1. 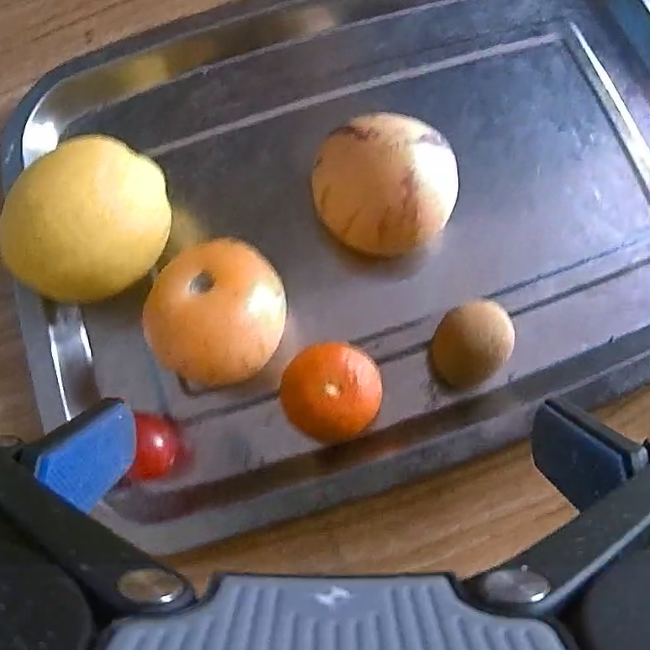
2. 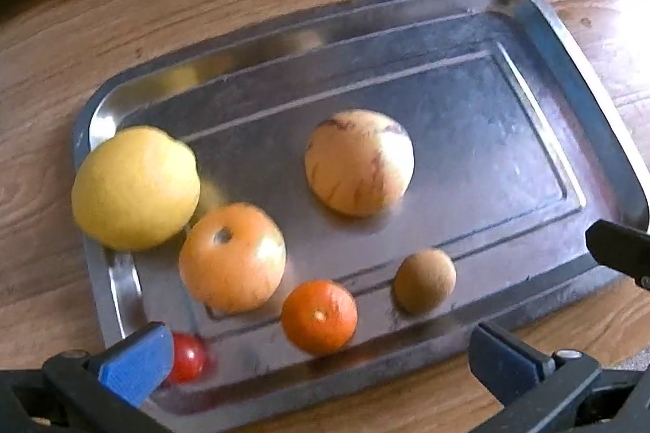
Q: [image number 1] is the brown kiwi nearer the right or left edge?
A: Right.
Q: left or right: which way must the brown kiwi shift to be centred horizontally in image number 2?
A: Left.
